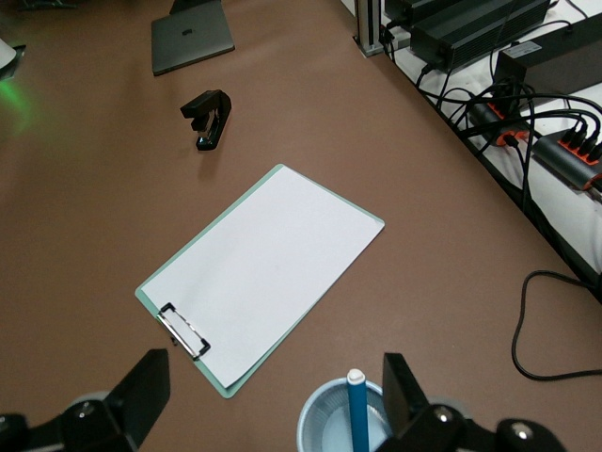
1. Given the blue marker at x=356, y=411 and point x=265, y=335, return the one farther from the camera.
point x=265, y=335
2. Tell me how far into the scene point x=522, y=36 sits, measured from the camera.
71.6cm
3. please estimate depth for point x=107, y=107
84.4cm
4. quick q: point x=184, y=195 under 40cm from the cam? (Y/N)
N
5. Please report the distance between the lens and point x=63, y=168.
73.7cm
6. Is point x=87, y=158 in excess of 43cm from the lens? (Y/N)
Y
